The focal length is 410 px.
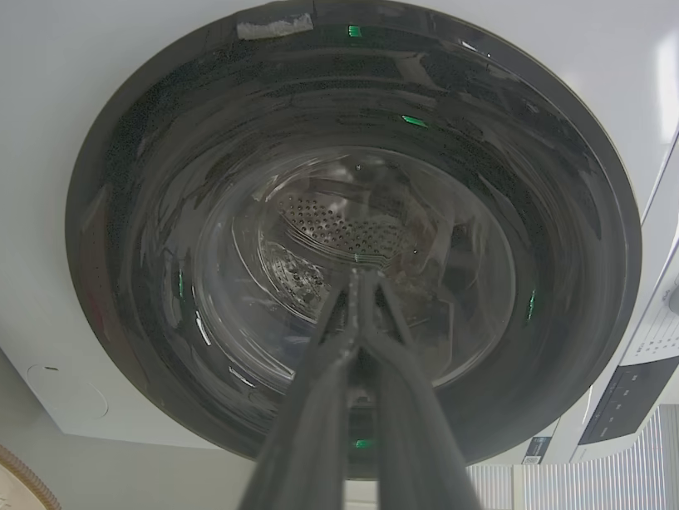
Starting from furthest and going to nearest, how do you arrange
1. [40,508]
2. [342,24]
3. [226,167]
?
[40,508], [226,167], [342,24]

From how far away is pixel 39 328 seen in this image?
1.648ft

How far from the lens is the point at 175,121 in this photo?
0.990 ft

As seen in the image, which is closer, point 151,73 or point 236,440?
point 151,73

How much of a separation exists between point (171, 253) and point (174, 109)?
0.449ft

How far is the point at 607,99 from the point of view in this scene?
0.27 m

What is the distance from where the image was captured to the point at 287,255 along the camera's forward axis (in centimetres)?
43.4

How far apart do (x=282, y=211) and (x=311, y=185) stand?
0.138 feet

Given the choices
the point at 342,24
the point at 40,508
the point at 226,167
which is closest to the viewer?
the point at 342,24

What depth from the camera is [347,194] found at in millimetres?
384

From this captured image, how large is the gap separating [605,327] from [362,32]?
308 millimetres

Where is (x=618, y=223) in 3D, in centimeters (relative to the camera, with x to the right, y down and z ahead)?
(21.0, -2.4, 28.9)

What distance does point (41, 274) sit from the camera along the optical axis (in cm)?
44.8

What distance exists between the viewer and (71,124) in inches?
13.57

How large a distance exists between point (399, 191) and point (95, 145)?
0.24m

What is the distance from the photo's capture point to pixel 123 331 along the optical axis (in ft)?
1.35

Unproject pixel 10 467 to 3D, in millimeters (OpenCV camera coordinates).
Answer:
(-327, 212, 411)

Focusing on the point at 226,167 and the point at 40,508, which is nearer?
the point at 226,167

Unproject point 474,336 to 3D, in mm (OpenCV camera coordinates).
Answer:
(139, 84, 411)

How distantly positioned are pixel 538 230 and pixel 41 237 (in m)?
0.47

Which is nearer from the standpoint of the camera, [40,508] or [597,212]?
[597,212]

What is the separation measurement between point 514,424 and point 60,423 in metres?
0.64

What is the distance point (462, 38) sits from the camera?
24.7 cm
